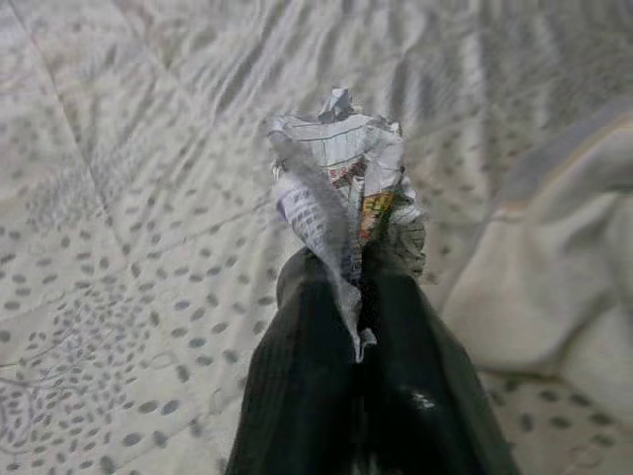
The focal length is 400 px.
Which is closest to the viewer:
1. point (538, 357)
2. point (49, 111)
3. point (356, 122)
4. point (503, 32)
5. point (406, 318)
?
point (406, 318)

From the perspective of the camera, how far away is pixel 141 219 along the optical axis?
0.264 m

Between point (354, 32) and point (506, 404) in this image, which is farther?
point (354, 32)

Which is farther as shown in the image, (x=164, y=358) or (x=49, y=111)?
(x=49, y=111)

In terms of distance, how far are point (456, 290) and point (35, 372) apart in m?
0.221

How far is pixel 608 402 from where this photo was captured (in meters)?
0.178

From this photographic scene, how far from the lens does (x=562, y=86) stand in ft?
1.154

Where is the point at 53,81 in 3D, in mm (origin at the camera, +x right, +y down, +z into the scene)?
(-241, -141, 369)

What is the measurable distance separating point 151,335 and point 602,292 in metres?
0.217

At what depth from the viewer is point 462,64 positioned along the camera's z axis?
37.4 cm

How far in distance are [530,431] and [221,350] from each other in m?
0.151

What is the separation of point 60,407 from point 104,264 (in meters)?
0.081

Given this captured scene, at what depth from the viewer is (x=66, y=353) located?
210 mm

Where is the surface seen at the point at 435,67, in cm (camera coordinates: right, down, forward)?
(10.9, -15.4, 37.0)

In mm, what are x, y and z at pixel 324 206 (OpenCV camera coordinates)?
(2, -5, 78)

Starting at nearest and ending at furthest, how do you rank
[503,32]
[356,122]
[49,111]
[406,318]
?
1. [406,318]
2. [356,122]
3. [49,111]
4. [503,32]

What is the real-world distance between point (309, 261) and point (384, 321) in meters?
0.020

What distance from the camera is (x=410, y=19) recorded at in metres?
0.429

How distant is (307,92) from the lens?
0.348m

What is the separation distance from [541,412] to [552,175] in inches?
4.34

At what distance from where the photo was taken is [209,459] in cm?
17.8

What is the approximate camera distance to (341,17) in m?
0.433

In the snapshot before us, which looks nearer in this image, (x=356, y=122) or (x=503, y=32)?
(x=356, y=122)
